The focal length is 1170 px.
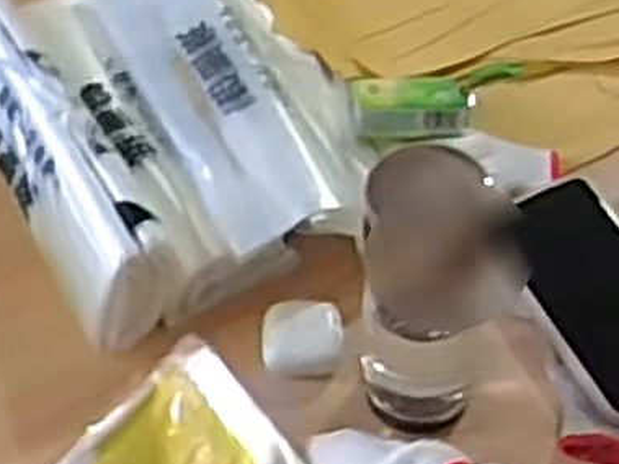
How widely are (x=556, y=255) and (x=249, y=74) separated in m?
0.284

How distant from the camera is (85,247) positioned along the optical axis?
28.06 inches

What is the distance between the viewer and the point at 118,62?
32.58 inches

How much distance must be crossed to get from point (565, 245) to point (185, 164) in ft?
1.016

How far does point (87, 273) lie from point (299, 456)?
0.178 metres

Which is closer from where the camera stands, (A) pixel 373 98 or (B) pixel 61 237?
(B) pixel 61 237

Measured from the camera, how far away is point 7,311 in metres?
0.757

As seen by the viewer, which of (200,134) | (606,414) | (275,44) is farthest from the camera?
(275,44)

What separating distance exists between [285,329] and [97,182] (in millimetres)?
147

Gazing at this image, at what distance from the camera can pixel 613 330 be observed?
0.883m

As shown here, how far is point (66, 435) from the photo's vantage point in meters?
0.693

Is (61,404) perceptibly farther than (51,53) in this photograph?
No

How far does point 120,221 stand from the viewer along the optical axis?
27.57 inches

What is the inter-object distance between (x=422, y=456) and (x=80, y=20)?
0.458m

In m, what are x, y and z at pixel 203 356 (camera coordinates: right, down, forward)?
(-0.058, 0.068, 0.643)

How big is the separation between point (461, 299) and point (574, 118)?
0.908ft

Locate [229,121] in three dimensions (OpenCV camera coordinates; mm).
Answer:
(-52, -72, 766)

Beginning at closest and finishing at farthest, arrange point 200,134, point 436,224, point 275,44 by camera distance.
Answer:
point 436,224 < point 200,134 < point 275,44

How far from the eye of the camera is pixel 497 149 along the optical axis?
81.2cm

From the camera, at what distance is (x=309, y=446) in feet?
2.046

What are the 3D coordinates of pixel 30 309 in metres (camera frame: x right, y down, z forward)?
(-0.180, 0.050, 0.756)

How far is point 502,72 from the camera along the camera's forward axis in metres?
0.874
